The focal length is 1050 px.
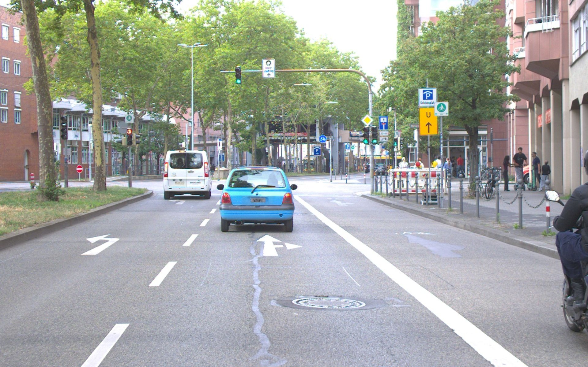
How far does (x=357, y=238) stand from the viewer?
1947cm

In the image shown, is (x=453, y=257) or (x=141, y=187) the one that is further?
(x=141, y=187)

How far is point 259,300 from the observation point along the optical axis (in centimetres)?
1118

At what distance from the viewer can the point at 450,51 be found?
127 feet

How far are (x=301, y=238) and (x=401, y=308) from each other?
30.2 feet

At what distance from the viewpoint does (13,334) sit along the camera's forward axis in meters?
8.84

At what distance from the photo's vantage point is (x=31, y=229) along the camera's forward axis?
19.3m

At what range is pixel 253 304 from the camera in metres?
10.9

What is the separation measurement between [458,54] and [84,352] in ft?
99.5

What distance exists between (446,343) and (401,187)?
33953 millimetres

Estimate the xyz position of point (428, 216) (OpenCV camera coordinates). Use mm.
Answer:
(3587, 956, 27633)

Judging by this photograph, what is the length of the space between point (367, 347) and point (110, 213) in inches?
786

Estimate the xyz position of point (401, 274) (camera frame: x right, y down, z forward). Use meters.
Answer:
(1.43, 1.24, 13.78)

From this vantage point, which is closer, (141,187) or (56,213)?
(56,213)

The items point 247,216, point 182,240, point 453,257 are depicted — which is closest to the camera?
point 453,257

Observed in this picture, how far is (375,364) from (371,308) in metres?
2.98

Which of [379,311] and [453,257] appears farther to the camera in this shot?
[453,257]

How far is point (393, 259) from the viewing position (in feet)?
51.9

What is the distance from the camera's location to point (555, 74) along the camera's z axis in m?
44.2

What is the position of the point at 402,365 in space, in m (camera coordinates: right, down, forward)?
(0.84, 1.40, 7.99)

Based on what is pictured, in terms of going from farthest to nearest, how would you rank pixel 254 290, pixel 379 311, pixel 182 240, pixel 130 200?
pixel 130 200 → pixel 182 240 → pixel 254 290 → pixel 379 311

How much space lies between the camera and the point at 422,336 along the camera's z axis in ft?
29.8

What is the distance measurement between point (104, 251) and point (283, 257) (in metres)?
2.91
